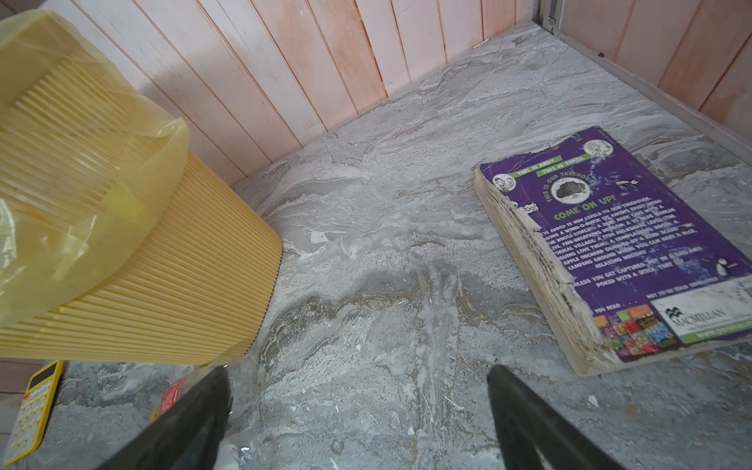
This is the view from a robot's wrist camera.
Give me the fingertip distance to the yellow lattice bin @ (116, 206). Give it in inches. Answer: 8.4 in.
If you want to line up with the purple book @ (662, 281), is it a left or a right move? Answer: Right.
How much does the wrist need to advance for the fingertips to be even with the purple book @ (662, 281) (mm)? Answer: 91 mm.
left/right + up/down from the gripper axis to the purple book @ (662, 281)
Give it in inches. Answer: 8.8 in right, then 1.2 in down.
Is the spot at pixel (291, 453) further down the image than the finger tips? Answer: Yes.
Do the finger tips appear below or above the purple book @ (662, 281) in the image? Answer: Below.
